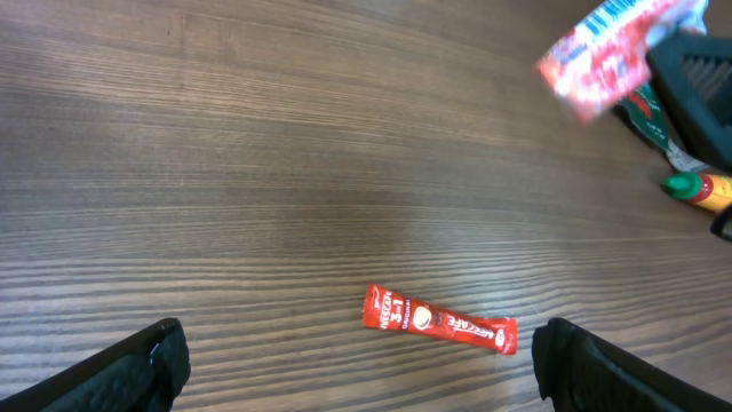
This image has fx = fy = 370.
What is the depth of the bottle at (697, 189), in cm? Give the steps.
True size ~ 4.5 cm
Edges: (696, 204), (700, 174)
Size in the image = sqrt((700 - 696)**2 + (204 - 174)**2) = 30 px
Distance from the camera = focal length * true size / size in the image = 370 * 4.5 / 30 = 55.5 cm
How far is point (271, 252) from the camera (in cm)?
28.2
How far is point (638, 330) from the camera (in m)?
0.423
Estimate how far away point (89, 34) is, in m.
0.283
